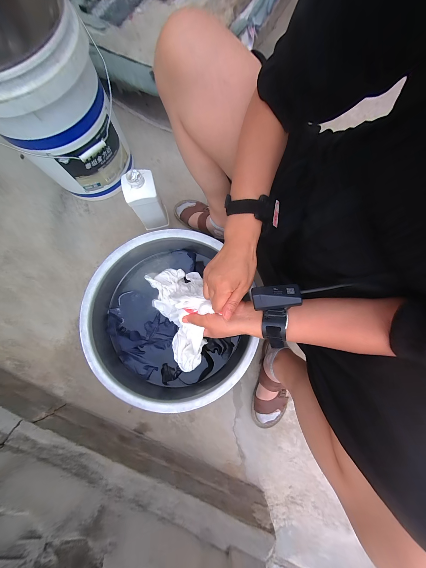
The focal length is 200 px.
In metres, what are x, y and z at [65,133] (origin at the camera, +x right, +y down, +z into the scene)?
(-0.349, -0.355, 0.476)

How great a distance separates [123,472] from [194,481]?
0.573 ft

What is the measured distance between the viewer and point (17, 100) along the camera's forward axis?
1.244ft

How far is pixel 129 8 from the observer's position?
0.73 metres

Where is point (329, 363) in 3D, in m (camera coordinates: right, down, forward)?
(0.178, 0.122, 0.308)

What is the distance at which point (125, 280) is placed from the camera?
597 millimetres

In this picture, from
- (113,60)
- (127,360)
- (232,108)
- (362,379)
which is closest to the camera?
(362,379)

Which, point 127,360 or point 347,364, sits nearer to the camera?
point 347,364

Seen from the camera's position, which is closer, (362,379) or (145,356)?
(362,379)

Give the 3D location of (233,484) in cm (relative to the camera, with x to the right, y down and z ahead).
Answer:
(5.4, 53.1, 53.3)

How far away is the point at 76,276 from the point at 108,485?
56.6cm

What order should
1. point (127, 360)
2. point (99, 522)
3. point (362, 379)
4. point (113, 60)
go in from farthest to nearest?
point (113, 60)
point (127, 360)
point (99, 522)
point (362, 379)

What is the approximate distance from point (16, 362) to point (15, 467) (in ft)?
1.10

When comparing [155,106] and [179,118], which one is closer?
[179,118]

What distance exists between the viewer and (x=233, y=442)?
1.906ft

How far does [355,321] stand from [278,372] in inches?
10.34

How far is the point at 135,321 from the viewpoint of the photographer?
0.59m

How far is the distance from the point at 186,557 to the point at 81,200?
0.97 meters

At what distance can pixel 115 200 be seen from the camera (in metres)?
0.73

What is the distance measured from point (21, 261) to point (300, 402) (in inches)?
36.53

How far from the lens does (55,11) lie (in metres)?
0.41

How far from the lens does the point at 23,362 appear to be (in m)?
0.63

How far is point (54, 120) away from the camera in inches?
17.23
